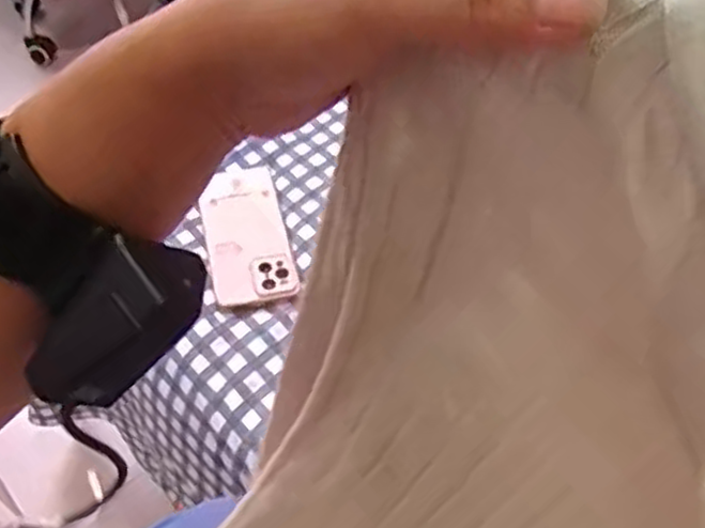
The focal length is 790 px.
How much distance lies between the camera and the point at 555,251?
0.252m

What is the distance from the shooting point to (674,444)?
25.7 cm

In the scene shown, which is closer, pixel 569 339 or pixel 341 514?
pixel 569 339

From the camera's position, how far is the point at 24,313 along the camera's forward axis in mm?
261

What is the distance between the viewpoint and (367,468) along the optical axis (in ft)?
1.020

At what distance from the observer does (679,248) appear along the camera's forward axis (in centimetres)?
22.7

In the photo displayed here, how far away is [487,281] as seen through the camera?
264 millimetres

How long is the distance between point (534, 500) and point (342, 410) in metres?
0.078

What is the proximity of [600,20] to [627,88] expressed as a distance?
19 millimetres

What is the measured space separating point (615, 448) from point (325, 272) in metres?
0.118

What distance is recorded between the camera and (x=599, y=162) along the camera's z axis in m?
0.232

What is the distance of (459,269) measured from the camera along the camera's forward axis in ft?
0.871

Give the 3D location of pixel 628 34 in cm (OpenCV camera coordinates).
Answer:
(7.0, -5.8, 21.0)

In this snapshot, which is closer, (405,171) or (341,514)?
(405,171)

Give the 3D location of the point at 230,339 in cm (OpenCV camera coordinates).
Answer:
(-10.3, 6.4, 65.6)

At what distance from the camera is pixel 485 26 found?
21.2 cm

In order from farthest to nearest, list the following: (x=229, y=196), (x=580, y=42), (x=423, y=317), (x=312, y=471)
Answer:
(x=229, y=196), (x=312, y=471), (x=423, y=317), (x=580, y=42)

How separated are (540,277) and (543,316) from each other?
15mm

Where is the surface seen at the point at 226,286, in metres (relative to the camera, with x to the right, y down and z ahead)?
(-0.109, 0.020, 0.676)

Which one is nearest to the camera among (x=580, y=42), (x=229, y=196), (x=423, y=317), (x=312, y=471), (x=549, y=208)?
(x=580, y=42)

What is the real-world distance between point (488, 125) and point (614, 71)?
37 millimetres

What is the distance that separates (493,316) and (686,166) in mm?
80

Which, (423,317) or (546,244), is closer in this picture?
(546,244)
